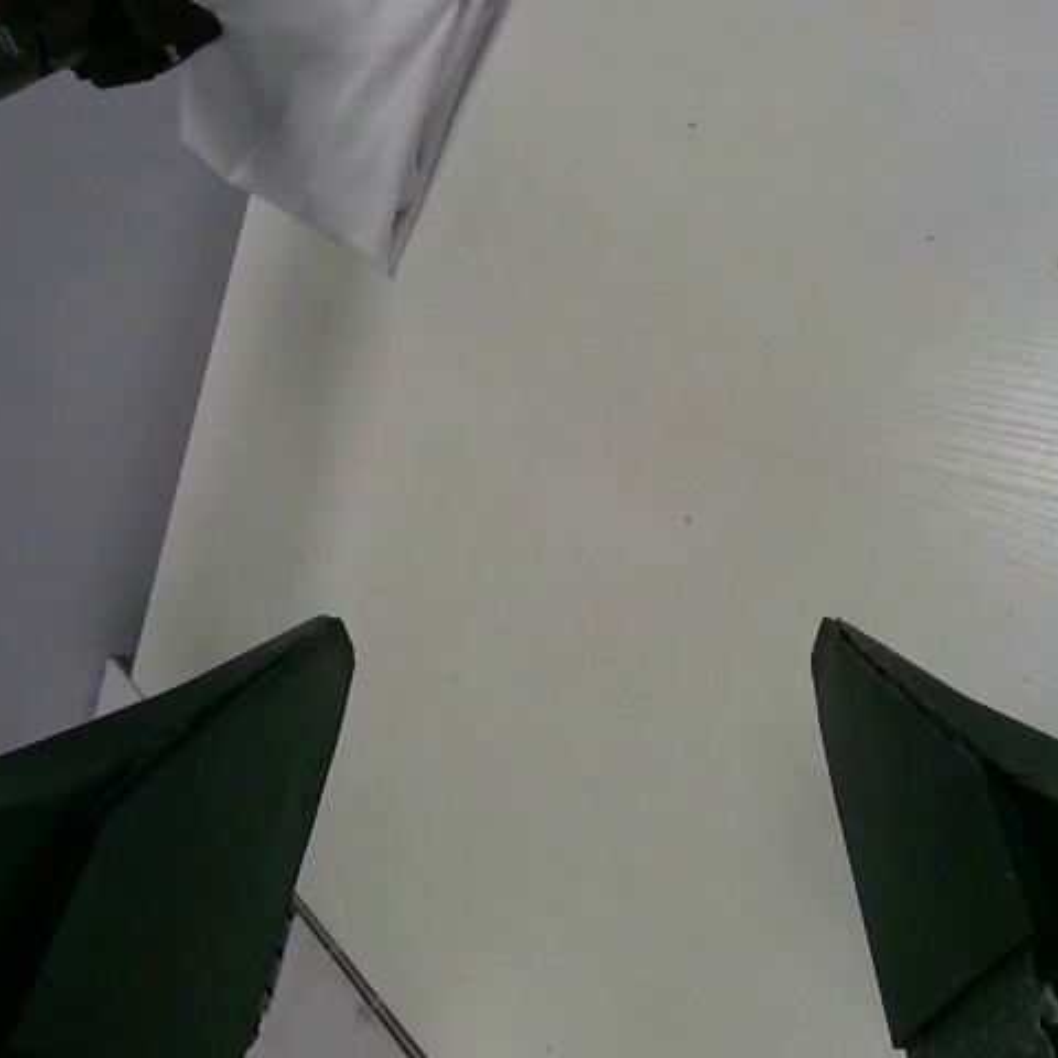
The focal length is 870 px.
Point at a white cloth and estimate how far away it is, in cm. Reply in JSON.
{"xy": [320, 104], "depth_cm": 60.0}
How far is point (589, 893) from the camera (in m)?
0.42
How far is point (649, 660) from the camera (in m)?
0.42
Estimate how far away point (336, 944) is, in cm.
55.7
